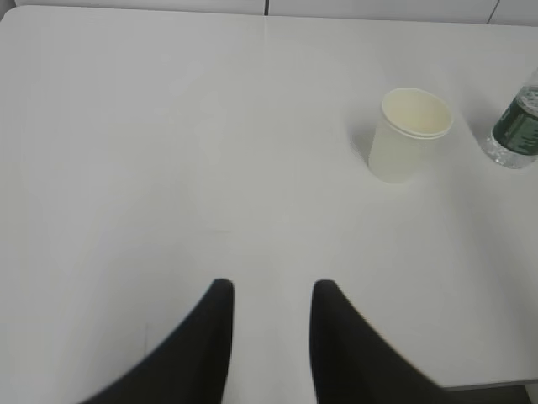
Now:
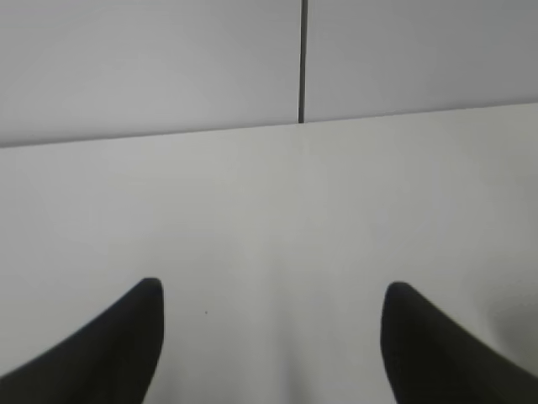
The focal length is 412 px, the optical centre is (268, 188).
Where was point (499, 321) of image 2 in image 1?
[351, 133]
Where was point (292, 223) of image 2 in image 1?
[246, 75]
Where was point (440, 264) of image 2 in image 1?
[329, 105]
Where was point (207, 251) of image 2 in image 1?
[190, 83]
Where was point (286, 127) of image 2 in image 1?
[252, 15]
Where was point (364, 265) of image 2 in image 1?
[285, 101]
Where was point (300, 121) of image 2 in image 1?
[265, 13]
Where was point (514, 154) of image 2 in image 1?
[403, 52]
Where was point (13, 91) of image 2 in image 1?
out of view
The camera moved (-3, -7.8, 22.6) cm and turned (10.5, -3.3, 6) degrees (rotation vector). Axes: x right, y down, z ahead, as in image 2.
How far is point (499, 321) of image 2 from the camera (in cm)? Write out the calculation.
In image 1: (351, 133)
Lens distortion: small
With the camera's turn undone = (351, 133) rotated by (-10.5, 3.3, -6) degrees = (373, 199)
Disparity in x = 373 - 499 = -126 px
Pixels from centre = 373 - 268 = 105 px
Depth = (focal length * move right - pixels from centre * move ahead) / disparity = (412 * (-3) - 105 * 22.6) / (-126) = (-1236 - 2373) / (-126) = -3609 / (-126) = 28.6 cm
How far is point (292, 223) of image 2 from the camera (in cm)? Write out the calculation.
In image 1: (246, 75)
Lens distortion: small
With the camera's turn undone = (246, 75) rotated by (-10.5, 3.3, -6) degrees = (263, 155)
Disparity in y = 155 - 223 = -68 px
Pixels from centre = 155 - 188 = -33 px
Depth = (focal length * move down - pixels from centre * move ahead) / disparity = (412 * (-7.8) - (-33) * 22.6) / (-68) = (-3213.6 - (-745.8)) / (-68) = -2467.8 / (-68) = 36.3 cm
